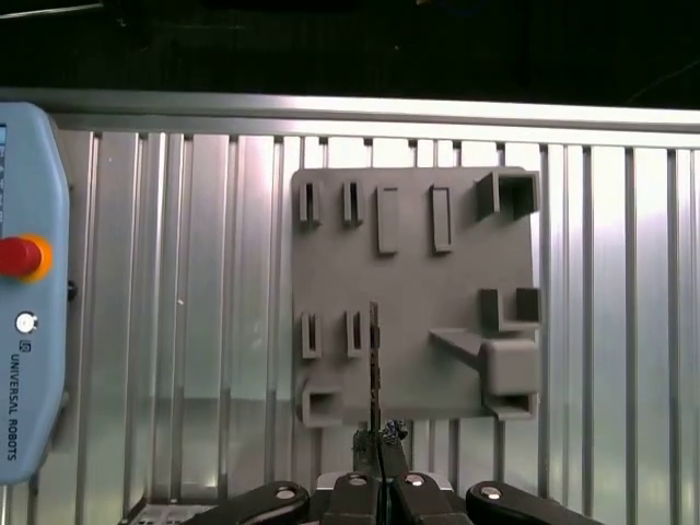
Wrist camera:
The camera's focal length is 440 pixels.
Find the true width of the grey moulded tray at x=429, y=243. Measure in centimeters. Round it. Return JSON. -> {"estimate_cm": 20}
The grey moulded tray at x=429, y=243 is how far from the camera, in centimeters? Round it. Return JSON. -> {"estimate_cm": 37}
